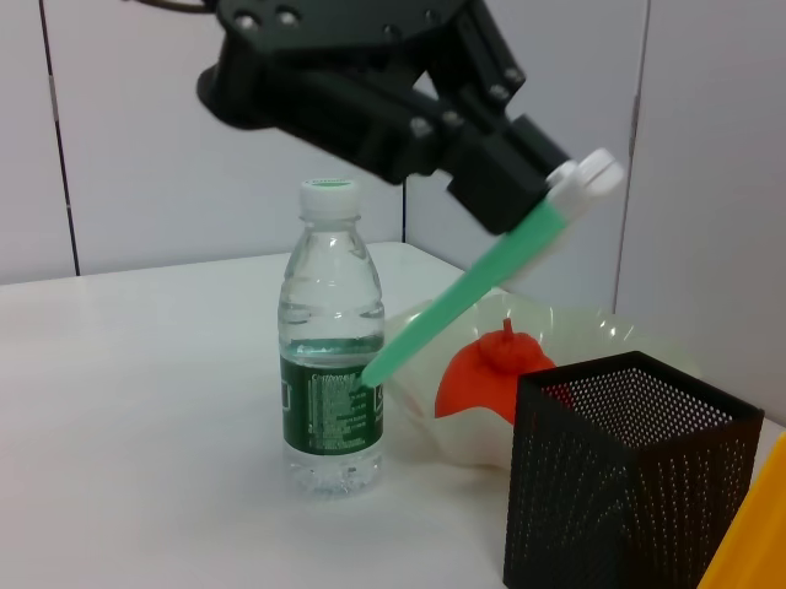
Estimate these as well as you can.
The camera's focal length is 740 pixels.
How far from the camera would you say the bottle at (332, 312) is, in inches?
15.6 in.
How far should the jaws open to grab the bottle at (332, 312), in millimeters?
56 mm.
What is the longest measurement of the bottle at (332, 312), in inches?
7.0 in.
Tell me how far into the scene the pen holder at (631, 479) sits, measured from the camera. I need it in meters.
0.272 m.
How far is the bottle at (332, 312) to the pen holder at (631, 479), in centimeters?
18.2 cm.
